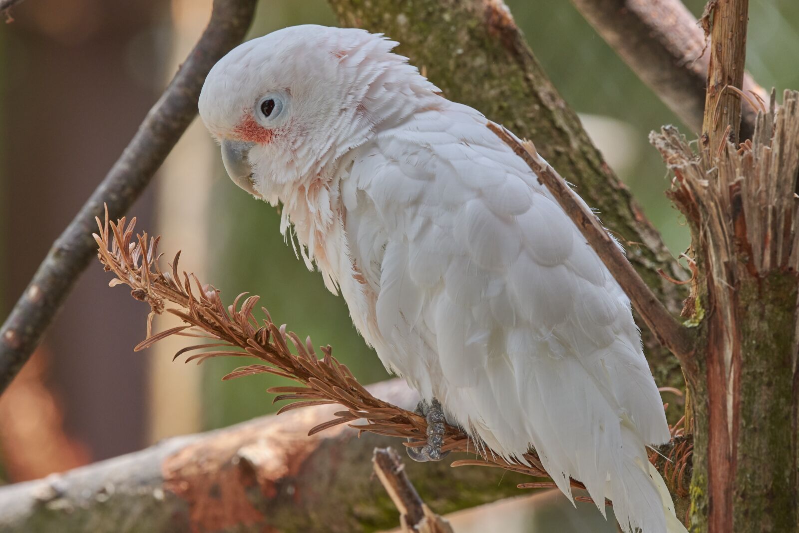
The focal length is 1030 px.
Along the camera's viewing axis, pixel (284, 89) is 0.589 meters out.
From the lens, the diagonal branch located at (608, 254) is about 0.421 meters away.
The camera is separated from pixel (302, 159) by 0.581 meters.
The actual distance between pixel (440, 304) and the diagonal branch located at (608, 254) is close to 0.130 meters.
